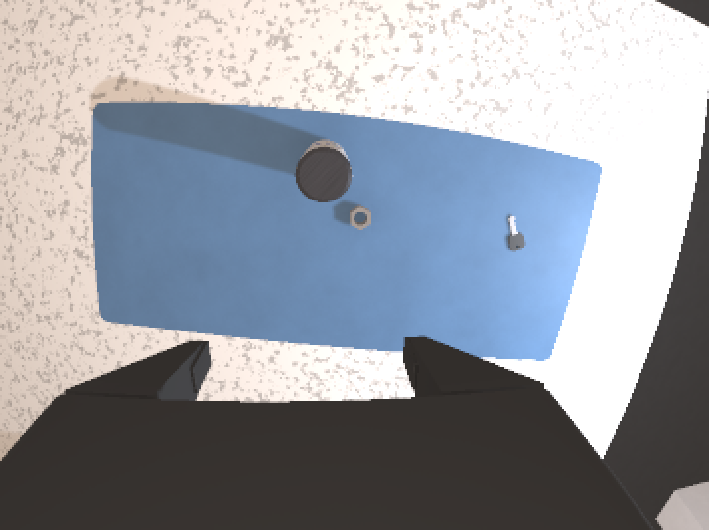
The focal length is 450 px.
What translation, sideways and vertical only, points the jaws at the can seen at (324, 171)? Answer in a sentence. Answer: It needs 0.005 m to the right and 0.044 m up.
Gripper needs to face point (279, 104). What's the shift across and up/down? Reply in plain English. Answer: 0.051 m to the left and 0.120 m up, then it's aligned.
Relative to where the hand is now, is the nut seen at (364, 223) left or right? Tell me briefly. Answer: Easy: right.
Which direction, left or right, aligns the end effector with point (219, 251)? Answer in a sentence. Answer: I'd say left.
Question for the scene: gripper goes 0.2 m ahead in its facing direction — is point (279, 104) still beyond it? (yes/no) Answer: yes
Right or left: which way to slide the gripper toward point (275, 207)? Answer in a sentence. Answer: For point (275, 207), it's left.
